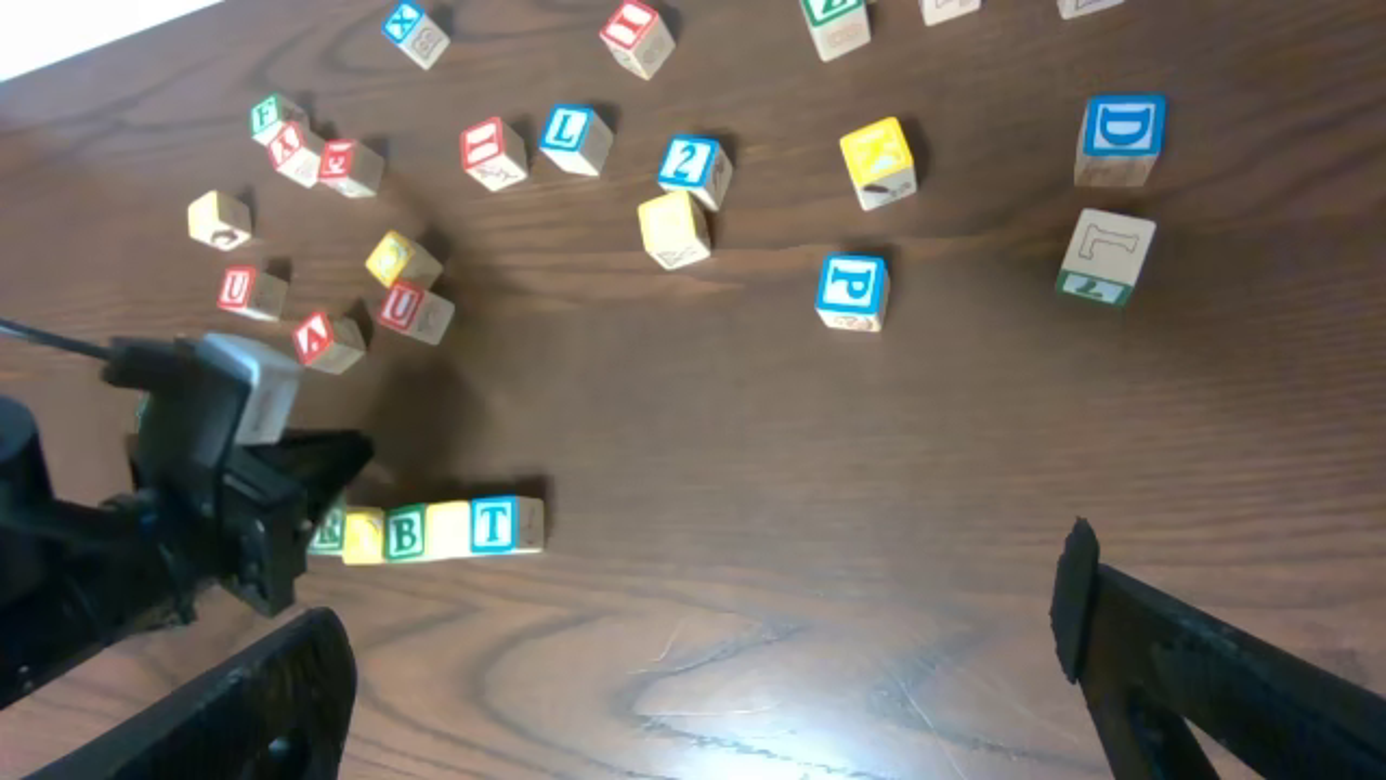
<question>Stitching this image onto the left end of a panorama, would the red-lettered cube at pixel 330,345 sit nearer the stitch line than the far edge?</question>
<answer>no</answer>
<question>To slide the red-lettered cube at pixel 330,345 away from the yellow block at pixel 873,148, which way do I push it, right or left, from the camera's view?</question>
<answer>left</answer>
